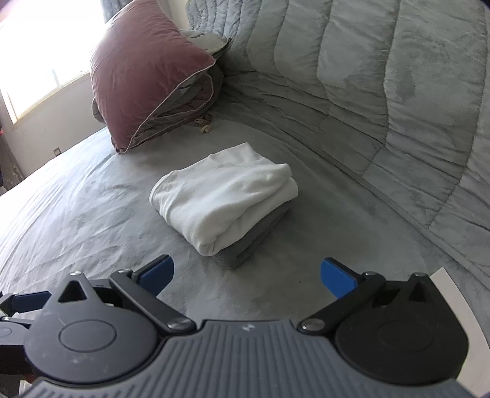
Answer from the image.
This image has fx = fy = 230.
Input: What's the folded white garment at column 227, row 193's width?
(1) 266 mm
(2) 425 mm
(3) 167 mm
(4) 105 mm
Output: 3
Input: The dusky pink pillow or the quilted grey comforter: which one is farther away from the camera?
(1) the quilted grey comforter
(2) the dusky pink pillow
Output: 2
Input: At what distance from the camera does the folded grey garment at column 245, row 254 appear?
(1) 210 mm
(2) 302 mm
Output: 2
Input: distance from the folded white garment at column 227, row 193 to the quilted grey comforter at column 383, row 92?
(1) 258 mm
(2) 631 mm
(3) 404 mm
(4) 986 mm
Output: 1
